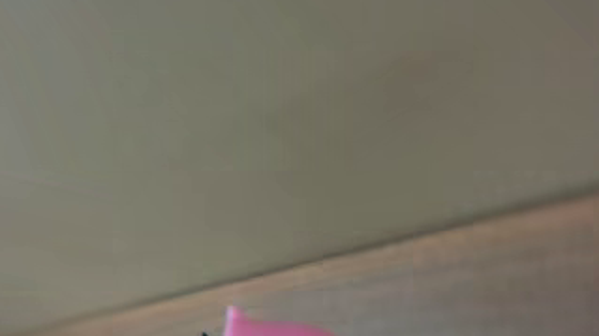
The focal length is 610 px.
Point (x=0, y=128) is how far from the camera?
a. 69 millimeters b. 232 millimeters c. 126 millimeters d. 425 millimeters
d.
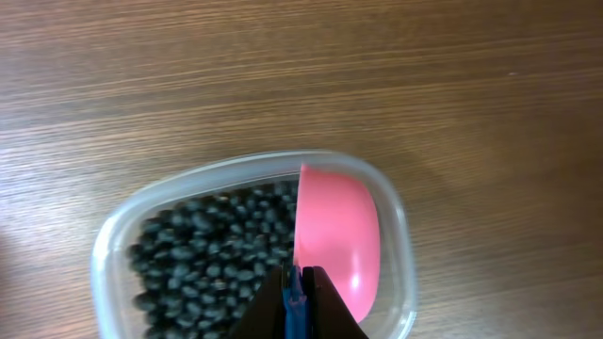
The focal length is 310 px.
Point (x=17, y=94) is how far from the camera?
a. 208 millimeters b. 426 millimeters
a.
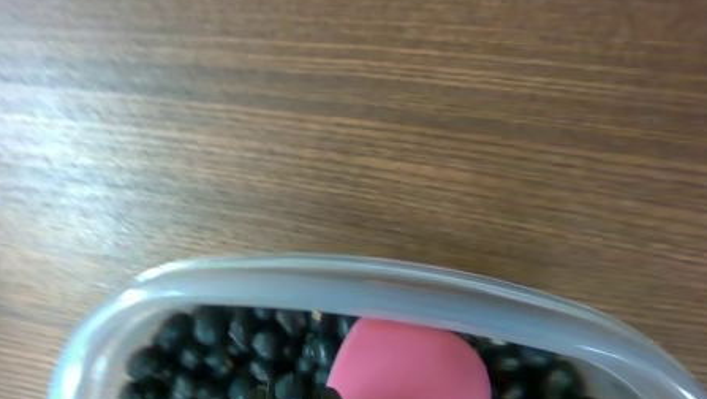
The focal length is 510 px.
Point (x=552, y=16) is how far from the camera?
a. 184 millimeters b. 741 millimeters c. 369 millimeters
a.
